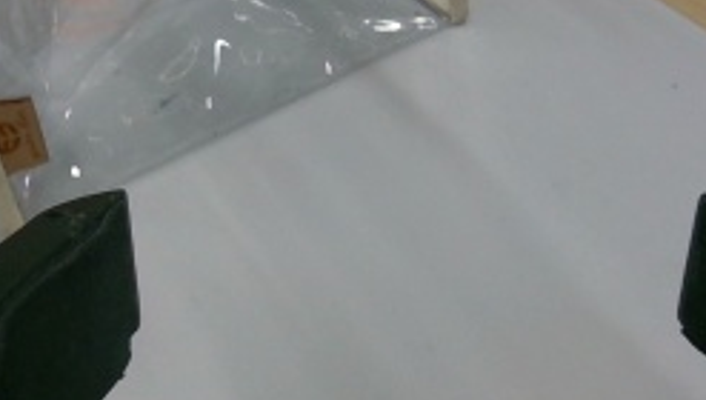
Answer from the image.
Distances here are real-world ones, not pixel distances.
distance from the spot at pixel (x=673, y=298) to the spot at pixel (x=407, y=321) is roughly 10.3 centimeters
distance from the spot at pixel (x=127, y=324) to the spot at pixel (x=633, y=304) is roughly 20.5 centimeters
distance from the spot at pixel (x=361, y=7) to the spot at pixel (x=98, y=270) is roughly 29.3 centimeters
Of the two, the spot at pixel (x=361, y=7) and the spot at pixel (x=633, y=304), the farther is the spot at pixel (x=361, y=7).
Measured from the camera, the spot at pixel (x=678, y=375) is 22.1 centimeters away.
